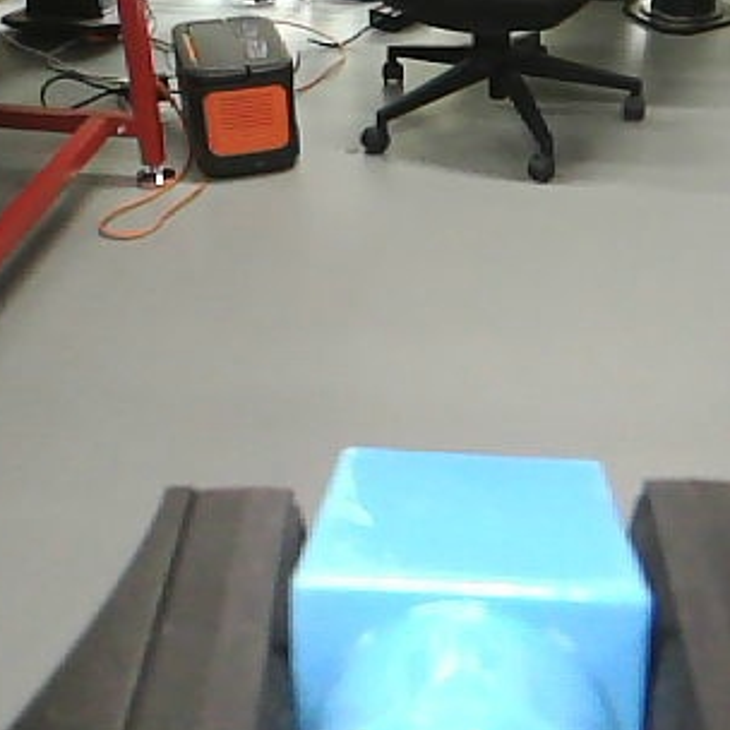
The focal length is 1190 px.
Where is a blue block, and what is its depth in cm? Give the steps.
Location: (471, 594)
Edges: (291, 645), (646, 664)
Size in pixels = √((646 − 291)² + (664 − 645)²) = 356 px
Actual size ≈ 2.8 cm
Distance = focal length × actual size / size in pixels = 1190 × 2.8 / 356 = 9.4 cm
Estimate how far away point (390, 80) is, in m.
2.862
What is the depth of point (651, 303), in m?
2.094
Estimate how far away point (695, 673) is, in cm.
8.8
